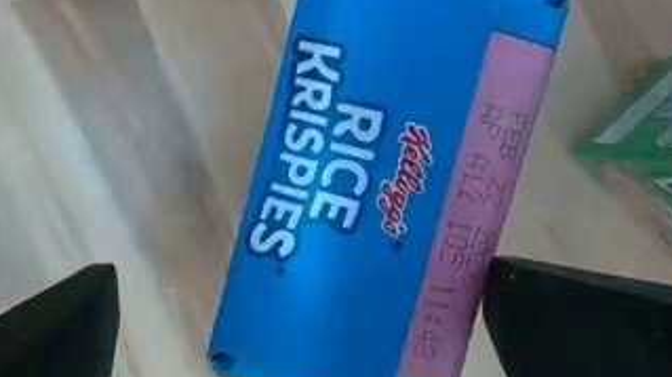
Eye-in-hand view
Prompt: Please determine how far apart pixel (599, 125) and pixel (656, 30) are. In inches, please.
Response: 1.4 in.

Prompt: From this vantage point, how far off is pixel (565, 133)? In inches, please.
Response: 9.3 in.

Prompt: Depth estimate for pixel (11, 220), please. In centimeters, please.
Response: 22.5 cm.

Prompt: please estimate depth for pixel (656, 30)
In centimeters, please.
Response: 23.5 cm.

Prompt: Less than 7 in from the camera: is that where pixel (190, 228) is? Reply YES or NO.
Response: NO.

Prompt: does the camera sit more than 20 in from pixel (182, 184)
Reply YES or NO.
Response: NO.

